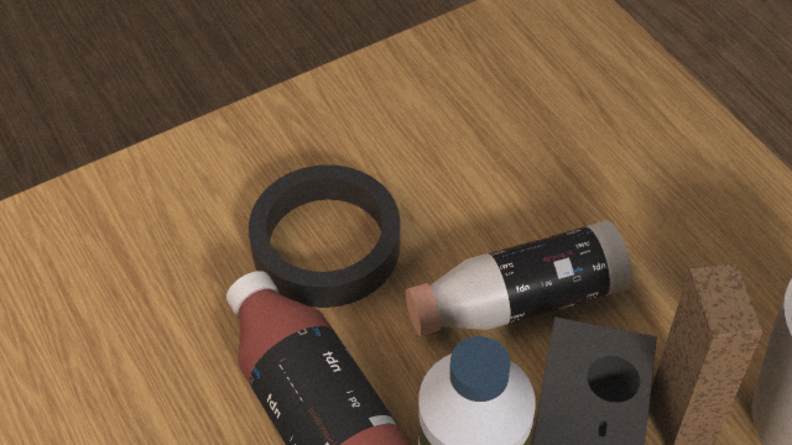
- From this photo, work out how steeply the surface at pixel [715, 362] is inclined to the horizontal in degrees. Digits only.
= 90
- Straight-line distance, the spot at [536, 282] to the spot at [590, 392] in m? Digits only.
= 0.080
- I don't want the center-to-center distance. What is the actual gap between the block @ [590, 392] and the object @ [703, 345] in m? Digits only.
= 0.004
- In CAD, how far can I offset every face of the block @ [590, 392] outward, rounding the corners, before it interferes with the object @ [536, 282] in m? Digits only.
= 0.018
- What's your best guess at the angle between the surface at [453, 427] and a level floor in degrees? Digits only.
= 55
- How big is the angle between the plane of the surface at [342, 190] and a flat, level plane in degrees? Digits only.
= 90
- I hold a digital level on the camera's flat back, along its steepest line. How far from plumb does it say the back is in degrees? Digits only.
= 53
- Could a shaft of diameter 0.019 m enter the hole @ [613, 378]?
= yep
